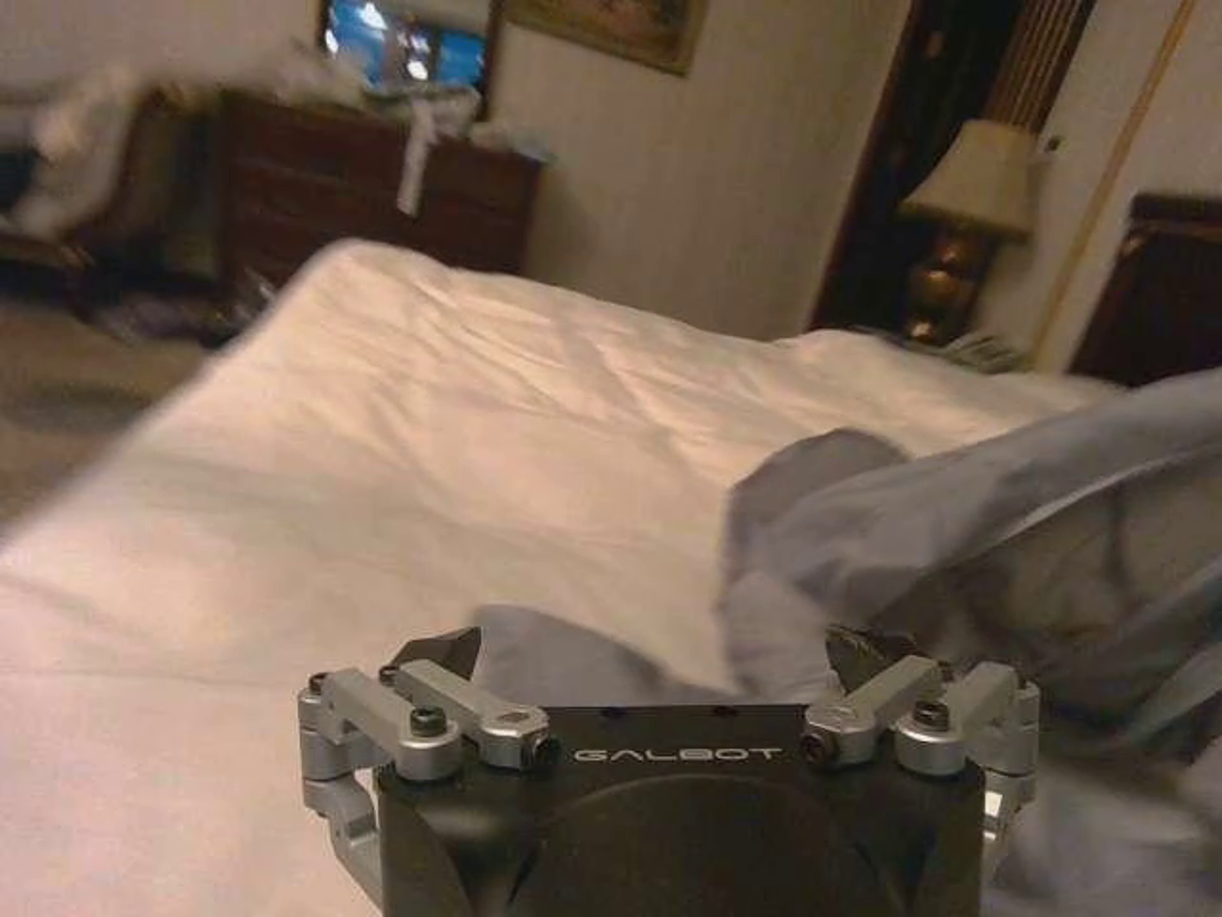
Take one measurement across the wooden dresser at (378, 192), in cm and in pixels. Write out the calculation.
Actual size ~ 117.2 cm
Opposite edges: (222, 189), (534, 195)
Size in pixels = sqrt((534 - 222)**2 + (195 - 189)**2) = 312 px
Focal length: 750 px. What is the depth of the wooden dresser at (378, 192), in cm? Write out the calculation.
Depth = focal length * actual size / size in pixels = 750 * 117.2 / 312 = 281.7 cm
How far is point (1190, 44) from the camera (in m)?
2.11
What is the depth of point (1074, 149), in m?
2.45
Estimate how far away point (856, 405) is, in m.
1.36
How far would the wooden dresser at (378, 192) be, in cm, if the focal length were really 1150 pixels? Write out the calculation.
Depth = focal length * actual size / size in pixels = 1150 * 117.2 / 312 = 432.0 cm
